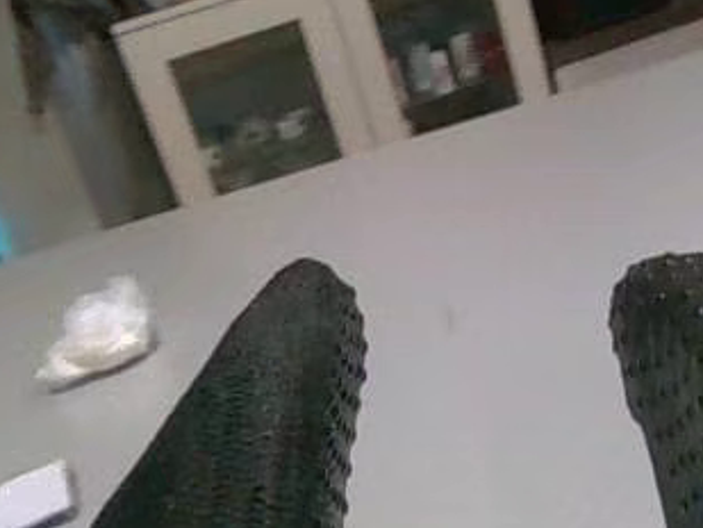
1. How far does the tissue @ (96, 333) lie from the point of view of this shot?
0.508 metres
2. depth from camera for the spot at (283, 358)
0.078 metres
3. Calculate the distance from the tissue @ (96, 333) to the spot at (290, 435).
0.458 metres
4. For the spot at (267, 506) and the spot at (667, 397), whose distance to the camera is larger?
the spot at (667, 397)
